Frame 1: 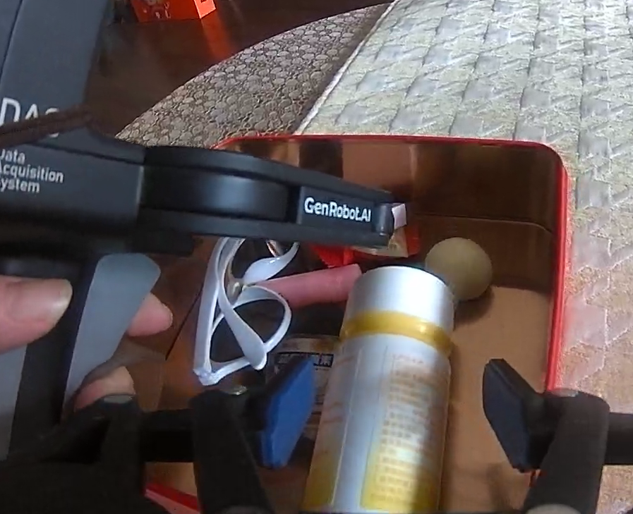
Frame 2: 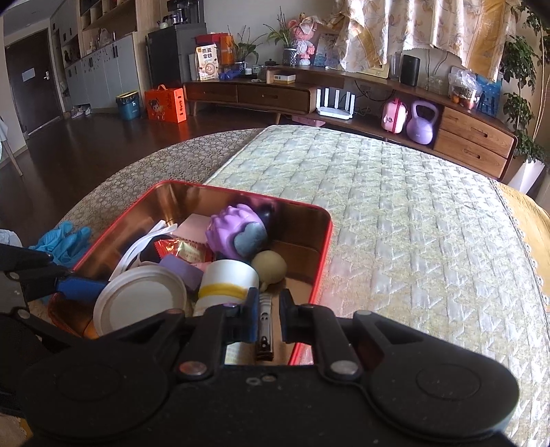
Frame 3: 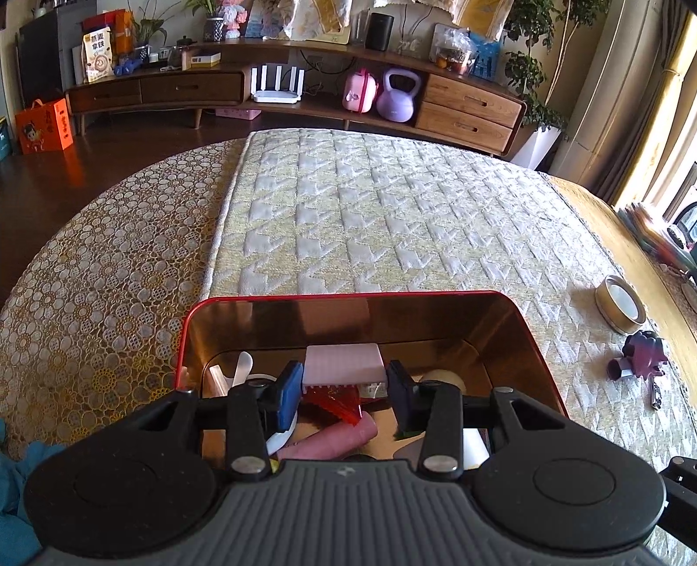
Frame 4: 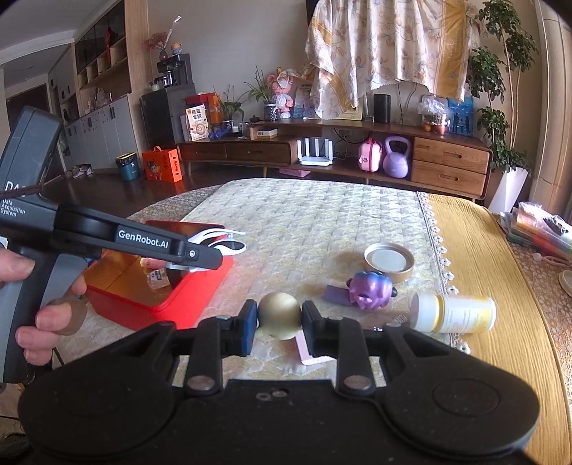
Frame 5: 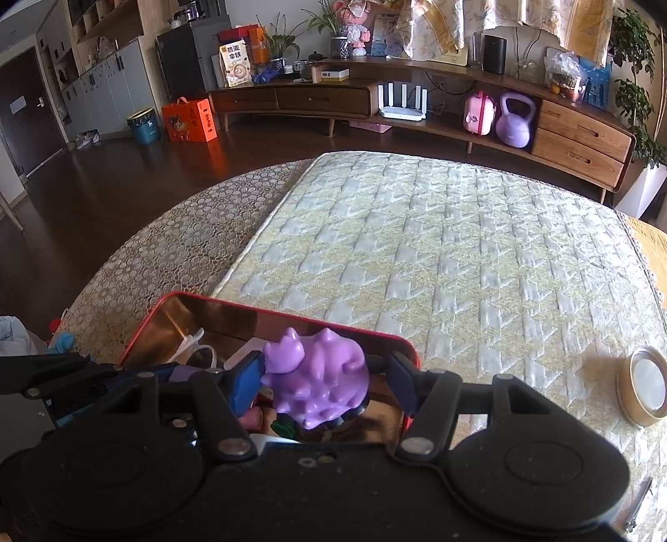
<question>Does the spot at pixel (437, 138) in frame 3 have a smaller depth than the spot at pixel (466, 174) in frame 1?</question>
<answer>no</answer>
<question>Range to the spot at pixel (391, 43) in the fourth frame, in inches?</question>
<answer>around 49.2 inches</answer>
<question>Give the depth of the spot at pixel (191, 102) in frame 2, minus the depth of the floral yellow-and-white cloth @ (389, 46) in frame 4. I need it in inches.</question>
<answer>28.3 inches</answer>
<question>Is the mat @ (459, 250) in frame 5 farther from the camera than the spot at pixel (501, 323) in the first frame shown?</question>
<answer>yes</answer>
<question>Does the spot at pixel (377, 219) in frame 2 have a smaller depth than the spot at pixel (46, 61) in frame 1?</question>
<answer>no</answer>
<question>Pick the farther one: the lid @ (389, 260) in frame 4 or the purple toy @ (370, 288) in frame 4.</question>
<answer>the lid</answer>
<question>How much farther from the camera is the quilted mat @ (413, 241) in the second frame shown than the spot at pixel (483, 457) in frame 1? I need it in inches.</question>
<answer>3.0 inches</answer>
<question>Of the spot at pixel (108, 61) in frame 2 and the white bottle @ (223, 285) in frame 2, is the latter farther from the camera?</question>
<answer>no</answer>
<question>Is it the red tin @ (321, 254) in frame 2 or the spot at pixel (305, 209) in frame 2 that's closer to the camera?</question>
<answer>the red tin @ (321, 254) in frame 2</answer>
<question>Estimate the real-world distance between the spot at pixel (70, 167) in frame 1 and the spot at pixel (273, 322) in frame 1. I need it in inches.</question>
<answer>around 5.5 inches</answer>
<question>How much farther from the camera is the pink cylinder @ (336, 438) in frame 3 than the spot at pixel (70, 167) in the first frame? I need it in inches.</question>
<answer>1.8 inches</answer>
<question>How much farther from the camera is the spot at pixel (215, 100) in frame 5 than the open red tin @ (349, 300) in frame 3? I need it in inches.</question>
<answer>62.7 inches</answer>
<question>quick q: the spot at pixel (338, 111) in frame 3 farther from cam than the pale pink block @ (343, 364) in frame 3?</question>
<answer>yes</answer>
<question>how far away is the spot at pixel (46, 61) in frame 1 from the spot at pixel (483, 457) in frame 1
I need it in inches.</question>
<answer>around 7.8 inches</answer>
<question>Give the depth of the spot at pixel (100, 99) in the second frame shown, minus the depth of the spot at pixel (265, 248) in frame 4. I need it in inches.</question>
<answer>84.7 inches</answer>
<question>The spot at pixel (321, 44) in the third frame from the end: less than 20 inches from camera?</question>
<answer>no</answer>
